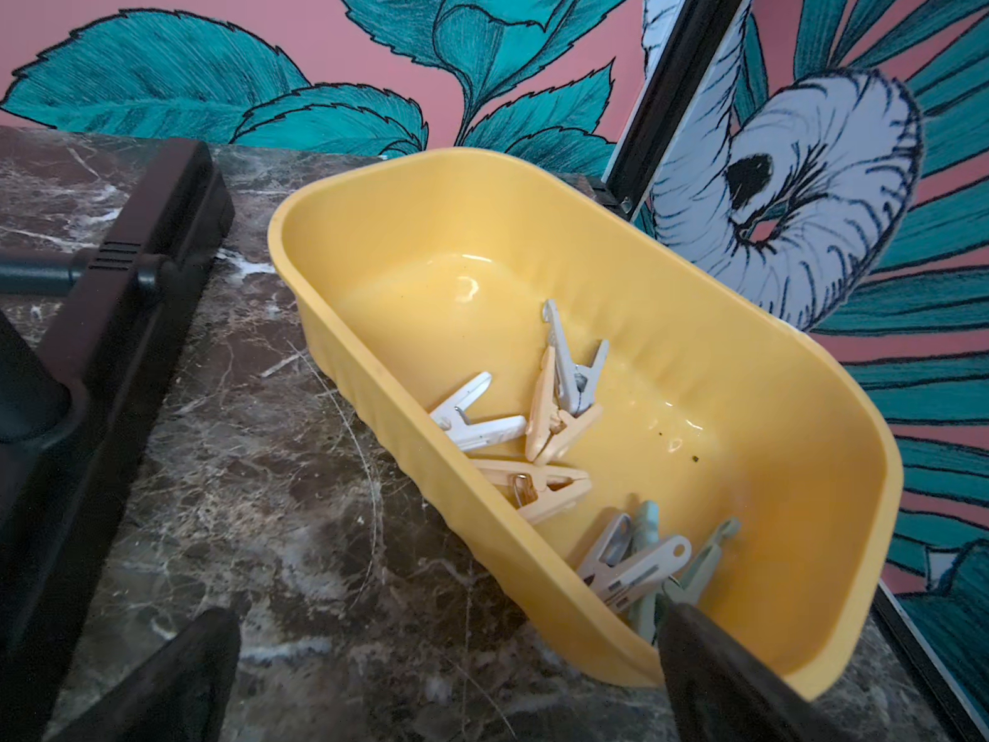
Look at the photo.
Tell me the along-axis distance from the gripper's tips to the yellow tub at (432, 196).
20.4 cm.
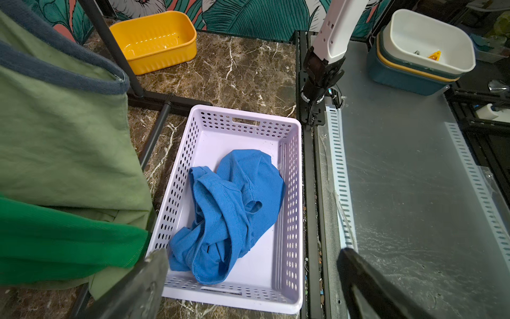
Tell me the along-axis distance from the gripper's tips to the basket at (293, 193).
24.2 cm.
